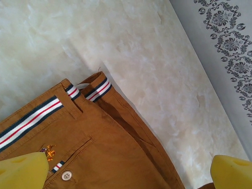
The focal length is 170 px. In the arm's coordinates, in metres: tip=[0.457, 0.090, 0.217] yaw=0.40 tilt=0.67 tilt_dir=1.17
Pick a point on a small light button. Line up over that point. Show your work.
Small light button: pixel (66, 176)
Where the gripper would land: (75, 125)
Gap right in the picture ≈ -0.008 m
Gap up in the picture ≈ -0.080 m
Picture right, in the arm's axes = (cos(yaw), sin(yaw)) = (cos(0.40), sin(0.40)) = (0.921, 0.389)
Picture up, in the arm's axes = (-sin(yaw), cos(yaw)) = (-0.389, 0.921)
Move = gap right · picture right + gap up · picture up = -0.008 · (0.921, 0.389) + (-0.080) · (-0.389, 0.921) = (0.024, -0.077) m
New position = tip + move = (0.457, 0.090) + (0.024, -0.077) = (0.481, 0.013) m
Length of the move = √(0.024² + (-0.077)²) = 0.081 m
Lined up already (within 0.02 m)? 0.081 ≥ 0.02, so no
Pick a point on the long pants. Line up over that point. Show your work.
Long pants: pixel (102, 159)
Where the gripper would land: (75, 125)
Gap right in the picture ≈ 0.045 m
Gap up in the picture ≈ -0.059 m
Picture right, in the arm's axes = (cos(yaw), sin(yaw)) = (cos(0.40), sin(0.40)) = (0.921, 0.389)
Picture up, in the arm's axes = (-sin(yaw), cos(yaw)) = (-0.389, 0.921)
Move = gap right · picture right + gap up · picture up = 0.045 · (0.921, 0.389) + (-0.059) · (-0.389, 0.921) = (0.064, -0.037) m
New position = tip + move = (0.457, 0.090) + (0.064, -0.037) = (0.521, 0.053) m
Length of the move = √(0.064² + (-0.037)²) = 0.074 m
Lined up already (within 0.02 m)? 0.074 ≥ 0.02, so no
